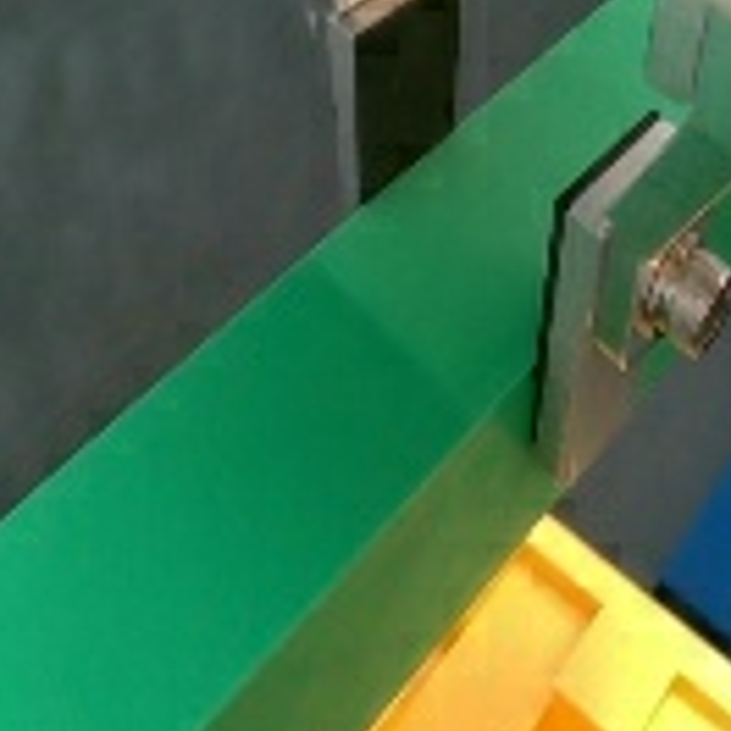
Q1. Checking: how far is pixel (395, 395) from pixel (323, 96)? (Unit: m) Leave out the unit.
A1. 0.366

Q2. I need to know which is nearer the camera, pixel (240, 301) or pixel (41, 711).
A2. pixel (41, 711)

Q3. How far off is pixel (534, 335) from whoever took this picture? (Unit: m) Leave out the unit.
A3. 0.127

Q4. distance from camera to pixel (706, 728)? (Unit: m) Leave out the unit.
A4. 0.299

